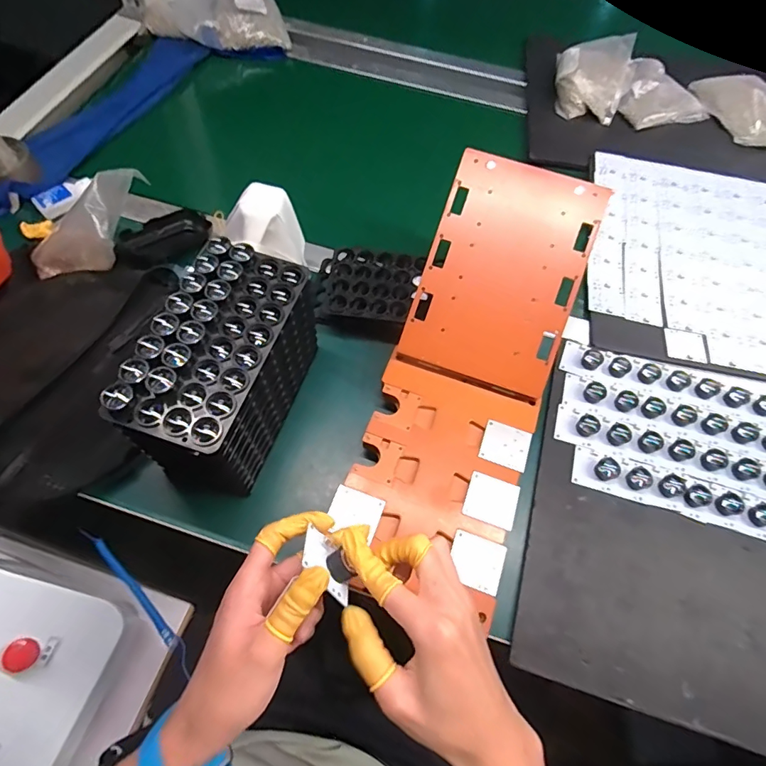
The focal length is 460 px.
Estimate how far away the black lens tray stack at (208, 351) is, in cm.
44.9
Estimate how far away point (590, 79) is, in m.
0.77
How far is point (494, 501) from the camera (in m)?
0.45
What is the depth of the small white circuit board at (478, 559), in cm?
42.5
